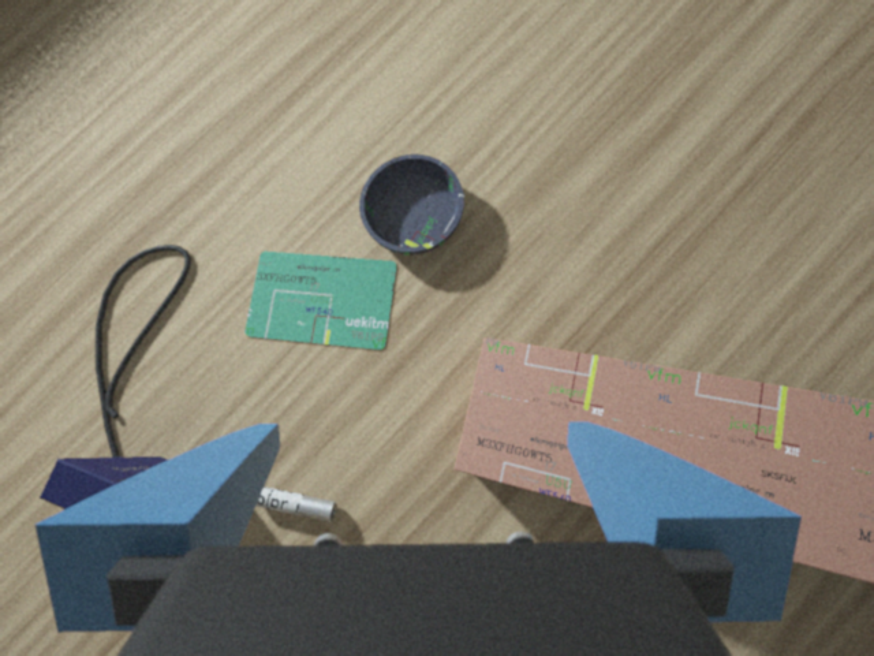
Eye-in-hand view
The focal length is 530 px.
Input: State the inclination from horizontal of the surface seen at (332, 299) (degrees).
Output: 0 degrees
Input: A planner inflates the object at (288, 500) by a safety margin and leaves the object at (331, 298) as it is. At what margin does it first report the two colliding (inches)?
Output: 3 inches
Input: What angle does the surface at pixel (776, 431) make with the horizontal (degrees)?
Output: 14 degrees
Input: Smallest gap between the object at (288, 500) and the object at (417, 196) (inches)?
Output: 6 inches
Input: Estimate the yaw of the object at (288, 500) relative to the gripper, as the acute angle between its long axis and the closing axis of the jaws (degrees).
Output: 11 degrees
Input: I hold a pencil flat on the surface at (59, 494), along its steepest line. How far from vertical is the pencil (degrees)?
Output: 90 degrees
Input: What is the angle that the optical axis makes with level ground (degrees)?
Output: 76 degrees
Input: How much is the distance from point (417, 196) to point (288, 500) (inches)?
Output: 7 inches
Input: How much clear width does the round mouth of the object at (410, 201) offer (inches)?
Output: 2 inches
